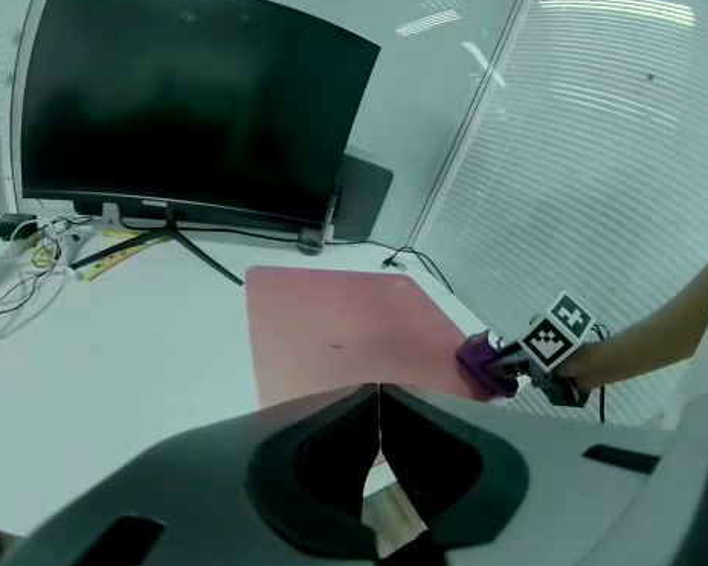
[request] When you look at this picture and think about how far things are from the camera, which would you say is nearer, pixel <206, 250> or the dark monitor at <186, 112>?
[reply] The dark monitor at <186, 112>, I think.
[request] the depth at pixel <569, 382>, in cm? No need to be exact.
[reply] Approximately 24 cm.
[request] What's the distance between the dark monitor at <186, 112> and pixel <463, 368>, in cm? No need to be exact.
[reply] The distance is about 65 cm.
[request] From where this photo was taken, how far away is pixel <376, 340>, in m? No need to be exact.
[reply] 0.40 m from the camera.
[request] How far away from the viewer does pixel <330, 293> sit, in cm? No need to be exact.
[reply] 48 cm.
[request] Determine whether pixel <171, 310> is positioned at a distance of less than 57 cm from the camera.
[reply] Yes.
